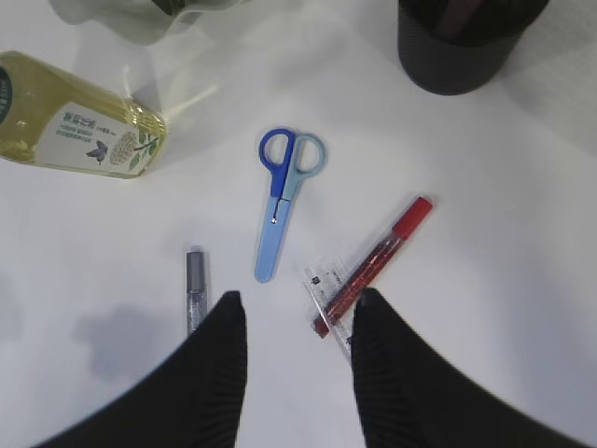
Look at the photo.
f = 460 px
the depth at the surface at (21,299)? 42.2 cm
the depth at the surface at (290,155)? 36.6 cm
the depth at the surface at (519,26)? 23.8 cm
